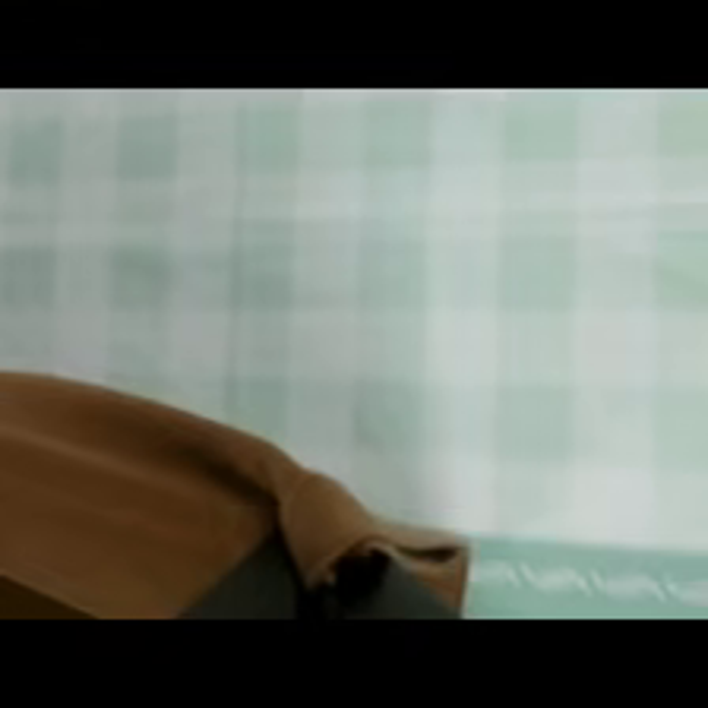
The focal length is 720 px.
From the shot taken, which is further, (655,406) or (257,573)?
(655,406)

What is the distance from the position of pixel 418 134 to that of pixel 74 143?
22.7 centimetres

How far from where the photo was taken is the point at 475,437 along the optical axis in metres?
0.409

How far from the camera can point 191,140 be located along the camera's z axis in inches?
18.17

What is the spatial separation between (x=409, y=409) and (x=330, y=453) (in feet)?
0.175

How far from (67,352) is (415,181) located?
0.244 meters

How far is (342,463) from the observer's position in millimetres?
426

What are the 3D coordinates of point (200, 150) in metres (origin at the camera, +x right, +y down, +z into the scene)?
(-0.068, -0.154, 0.460)

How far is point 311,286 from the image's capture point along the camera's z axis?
0.436 metres

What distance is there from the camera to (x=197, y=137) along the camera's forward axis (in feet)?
1.511

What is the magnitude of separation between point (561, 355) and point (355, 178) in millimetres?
159

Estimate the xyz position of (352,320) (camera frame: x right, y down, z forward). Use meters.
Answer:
(0.027, -0.043, 0.430)

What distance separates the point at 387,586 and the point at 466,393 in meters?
0.279

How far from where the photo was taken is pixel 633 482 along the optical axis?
38.7 cm

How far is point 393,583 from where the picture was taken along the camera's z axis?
148 mm

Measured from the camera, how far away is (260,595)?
5.52 inches

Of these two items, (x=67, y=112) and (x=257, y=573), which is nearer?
(x=257, y=573)

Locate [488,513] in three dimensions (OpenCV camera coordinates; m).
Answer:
(0.101, 0.067, 0.404)

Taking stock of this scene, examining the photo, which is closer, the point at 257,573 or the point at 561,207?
the point at 257,573

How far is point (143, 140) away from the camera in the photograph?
1.540ft

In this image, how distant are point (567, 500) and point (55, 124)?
1.314ft
